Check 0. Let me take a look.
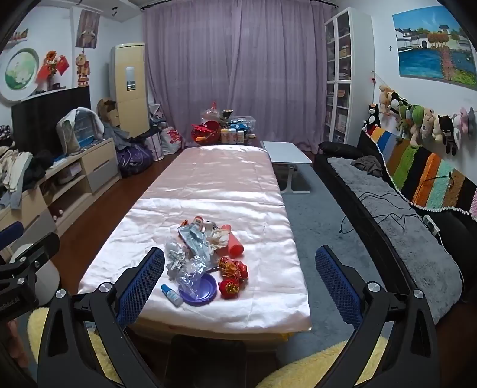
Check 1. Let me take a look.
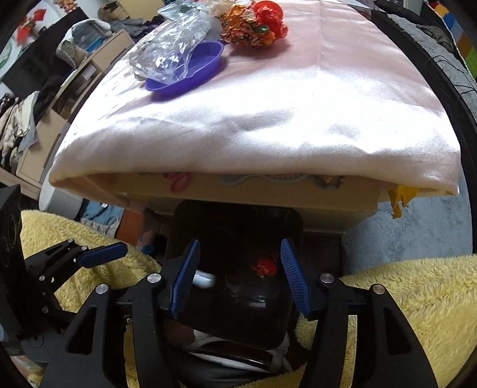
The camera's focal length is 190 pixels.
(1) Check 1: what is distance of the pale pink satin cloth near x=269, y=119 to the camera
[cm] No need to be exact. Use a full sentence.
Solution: The camera sees the pale pink satin cloth near x=269, y=119 at a depth of 9 centimeters.
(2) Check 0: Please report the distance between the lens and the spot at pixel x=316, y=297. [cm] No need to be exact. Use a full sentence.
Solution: Seen from the camera, the spot at pixel x=316, y=297 lies at a depth of 65 centimeters.
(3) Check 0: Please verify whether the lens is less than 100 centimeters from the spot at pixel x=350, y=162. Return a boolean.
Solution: false
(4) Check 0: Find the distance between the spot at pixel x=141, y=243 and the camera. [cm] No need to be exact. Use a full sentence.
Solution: The spot at pixel x=141, y=243 appears at a camera distance of 44 centimeters.
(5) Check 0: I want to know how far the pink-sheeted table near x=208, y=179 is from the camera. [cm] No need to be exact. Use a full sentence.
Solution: Judging by eye, the pink-sheeted table near x=208, y=179 is 77 centimeters from the camera.
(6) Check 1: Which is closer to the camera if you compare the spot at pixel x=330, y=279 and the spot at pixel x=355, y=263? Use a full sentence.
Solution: Out of the spot at pixel x=330, y=279 and the spot at pixel x=355, y=263, closest to the camera is the spot at pixel x=330, y=279.
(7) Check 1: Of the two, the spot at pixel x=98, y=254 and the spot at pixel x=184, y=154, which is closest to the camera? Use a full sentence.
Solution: The spot at pixel x=98, y=254 and the spot at pixel x=184, y=154 differ in depth, and the closer of them is the spot at pixel x=184, y=154.
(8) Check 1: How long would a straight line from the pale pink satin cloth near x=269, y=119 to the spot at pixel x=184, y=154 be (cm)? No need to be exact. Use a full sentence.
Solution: distance from the pale pink satin cloth near x=269, y=119 to the spot at pixel x=184, y=154 is roughly 6 centimeters
